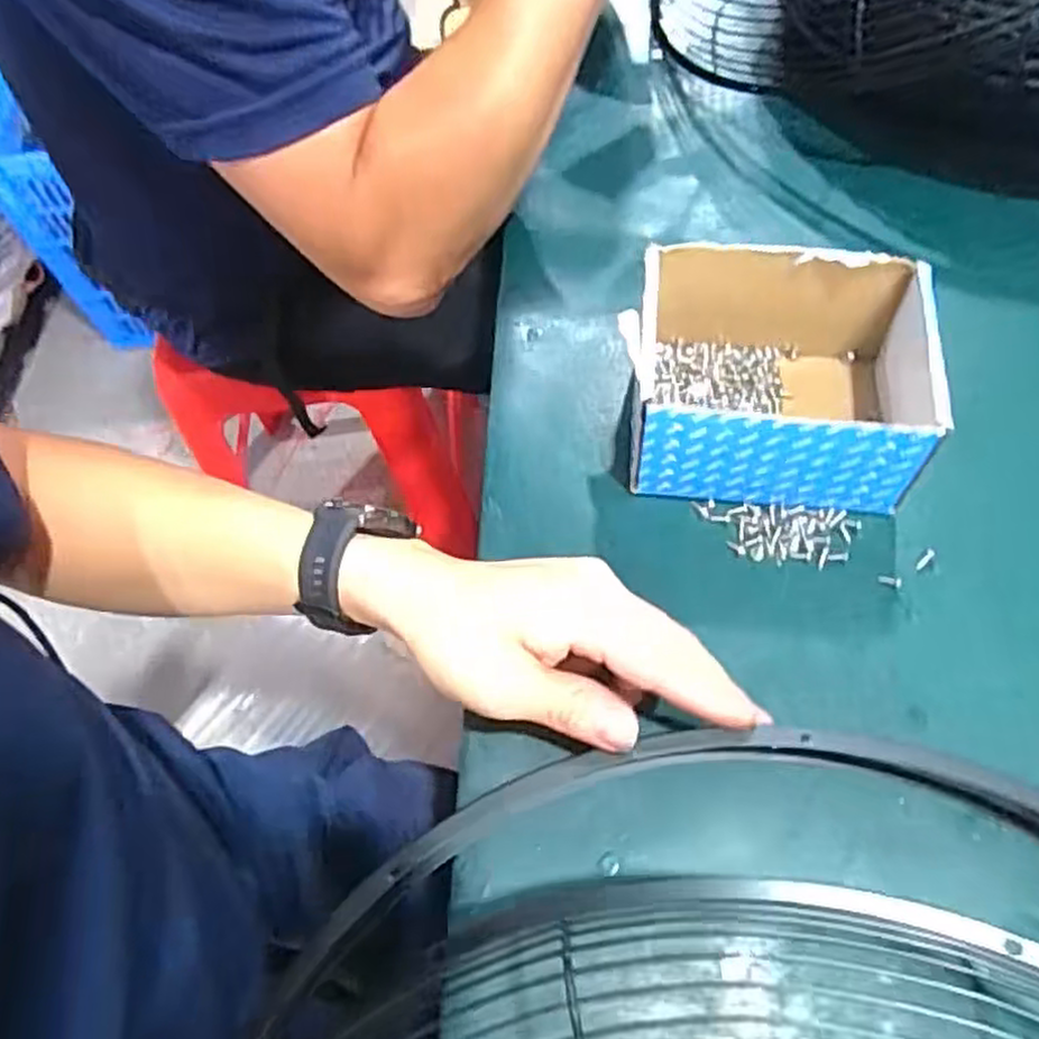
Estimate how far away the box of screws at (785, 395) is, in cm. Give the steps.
Edges: (622, 417), (953, 417)
Actual size ≈ 16.6 cm
Size in the image = 953 - 622 = 331 px
Focal length ≈ 790 px
Distance from the camera = focal length × actual size / size in the image = 790 × 16.6 / 331 = 39.6 cm
